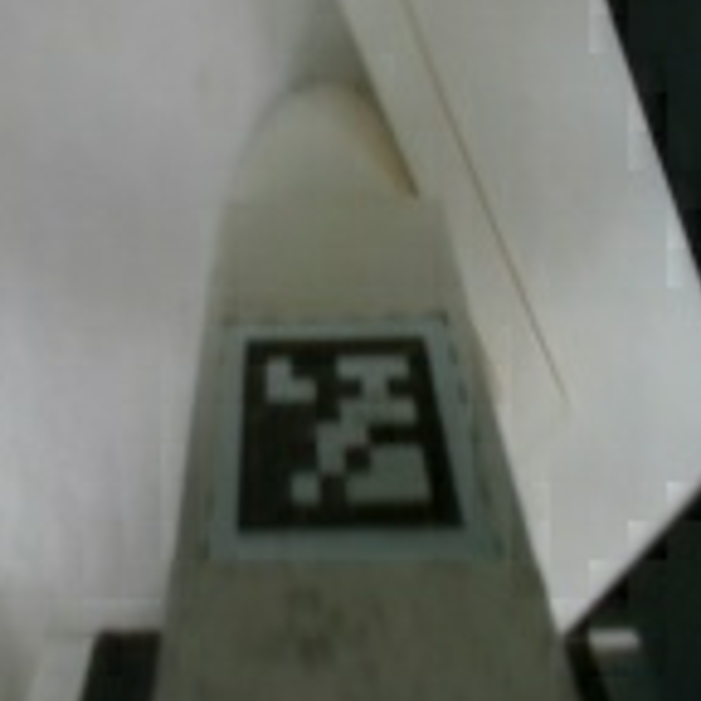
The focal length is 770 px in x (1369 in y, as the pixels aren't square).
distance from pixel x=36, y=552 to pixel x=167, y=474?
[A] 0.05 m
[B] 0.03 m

B

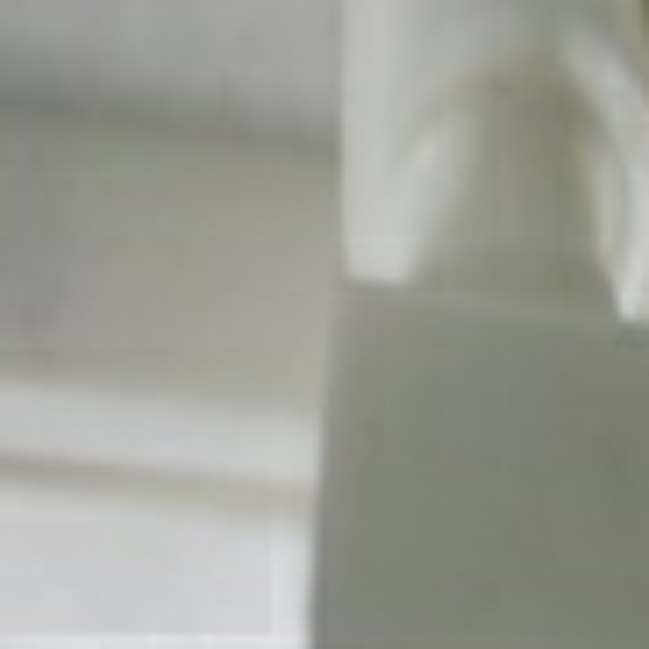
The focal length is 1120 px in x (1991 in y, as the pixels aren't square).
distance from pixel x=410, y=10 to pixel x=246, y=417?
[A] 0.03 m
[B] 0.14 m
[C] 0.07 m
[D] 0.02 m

A

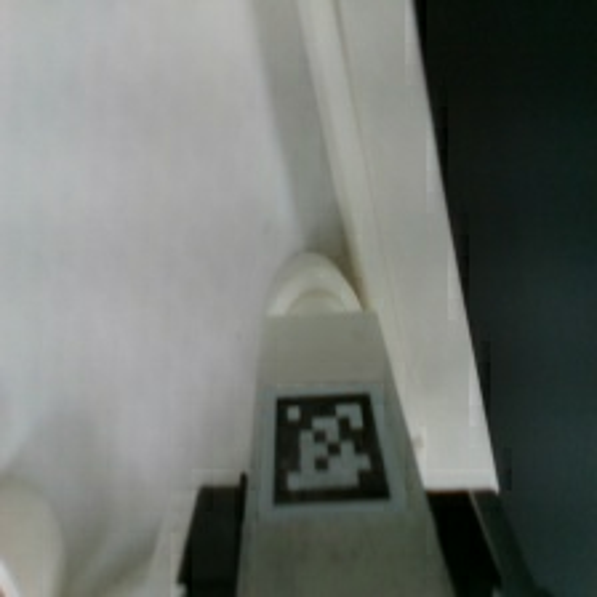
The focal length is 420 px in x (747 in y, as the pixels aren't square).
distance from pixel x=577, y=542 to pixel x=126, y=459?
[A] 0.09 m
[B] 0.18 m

B

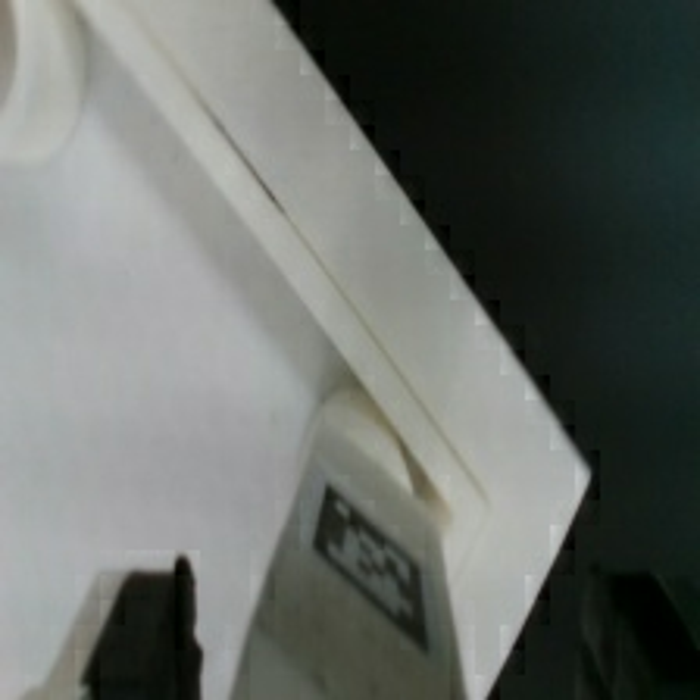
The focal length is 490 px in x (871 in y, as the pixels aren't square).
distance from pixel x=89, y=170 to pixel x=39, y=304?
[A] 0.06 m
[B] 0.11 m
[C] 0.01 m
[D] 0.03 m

D

